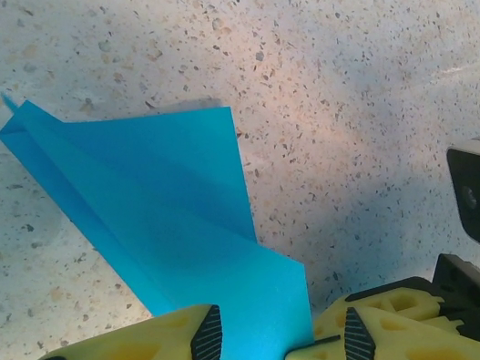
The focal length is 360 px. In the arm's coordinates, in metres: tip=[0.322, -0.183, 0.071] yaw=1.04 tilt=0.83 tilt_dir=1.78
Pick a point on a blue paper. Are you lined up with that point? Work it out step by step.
Blue paper: pixel (152, 188)
Where the gripper would land if it went straight down: (209, 293)
Error right in the picture ≈ -0.016 m
Error up in the picture ≈ 0.037 m
Picture right, in the arm's axes = (cos(yaw), sin(yaw)) = (cos(1.04), sin(1.04)) = (0.506, 0.862)
Picture up, in the arm's axes = (-sin(yaw), cos(yaw)) = (-0.862, 0.506)
Move = error right × picture right + error up × picture up = -0.016 × (0.506, 0.862) + 0.037 × (-0.862, 0.506) = (-0.040, 0.005) m
New position = tip + move = (0.322, -0.183) + (-0.040, 0.005) = (0.282, -0.178) m
Distance to move = √((-0.040)² + 0.005²) = 0.040 m
Lined up (within 0.02 m)? 0.040 ≥ 0.02, so no
